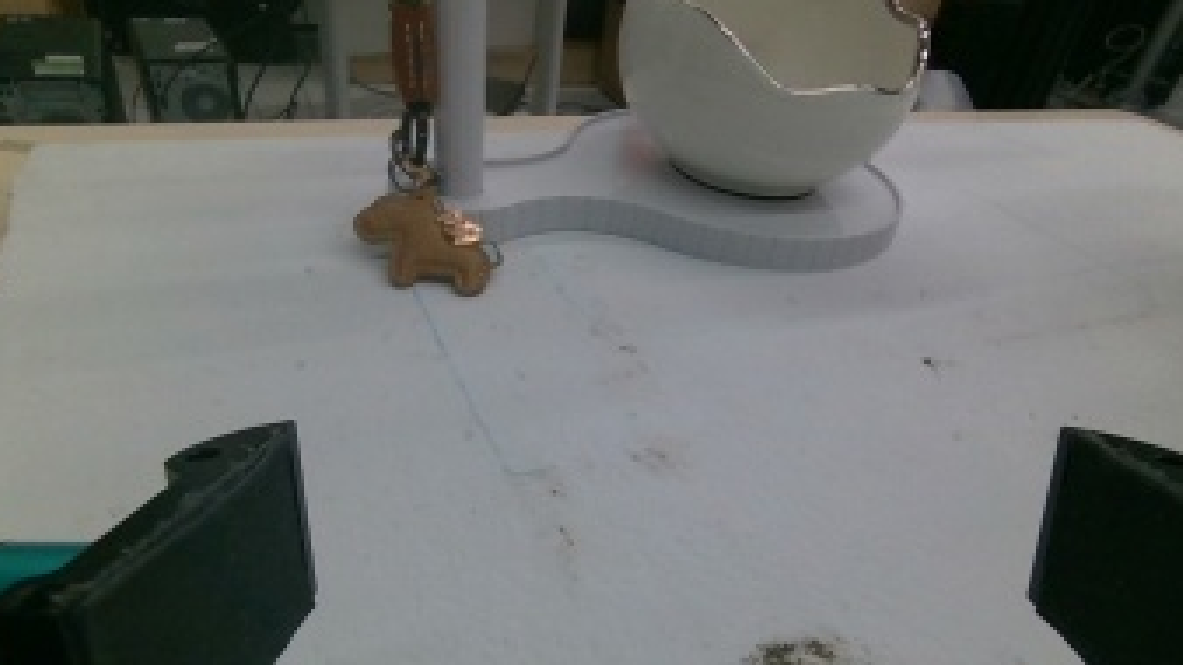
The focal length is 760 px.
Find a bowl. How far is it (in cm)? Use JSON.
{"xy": [740, 96], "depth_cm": 30.2}
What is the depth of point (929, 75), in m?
2.055
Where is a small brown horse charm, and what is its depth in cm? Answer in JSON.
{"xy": [432, 232], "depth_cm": 28.5}
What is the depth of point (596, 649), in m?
0.170
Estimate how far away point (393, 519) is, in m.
0.191
